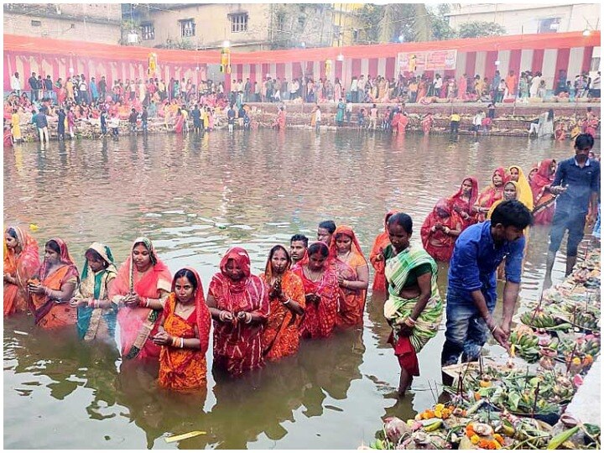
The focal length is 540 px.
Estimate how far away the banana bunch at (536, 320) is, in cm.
466.0
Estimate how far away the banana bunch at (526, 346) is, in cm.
418.8
